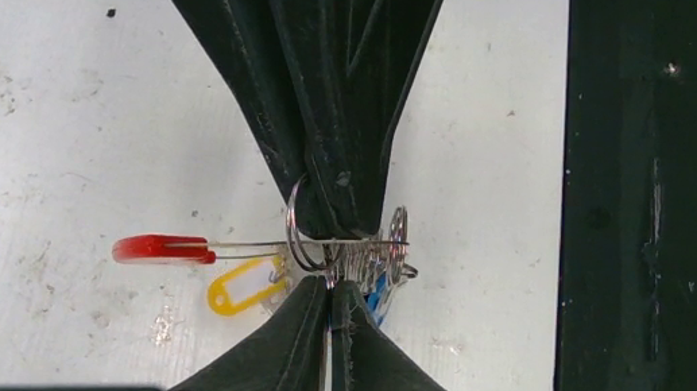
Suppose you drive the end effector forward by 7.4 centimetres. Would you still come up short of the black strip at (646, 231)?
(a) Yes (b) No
(a)
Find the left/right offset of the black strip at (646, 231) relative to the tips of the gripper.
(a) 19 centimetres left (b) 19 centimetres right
(b)
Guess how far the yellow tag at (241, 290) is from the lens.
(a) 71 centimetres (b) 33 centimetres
(b)
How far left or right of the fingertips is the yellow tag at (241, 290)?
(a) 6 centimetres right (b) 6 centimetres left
(b)
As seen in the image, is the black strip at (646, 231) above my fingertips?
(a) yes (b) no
(a)
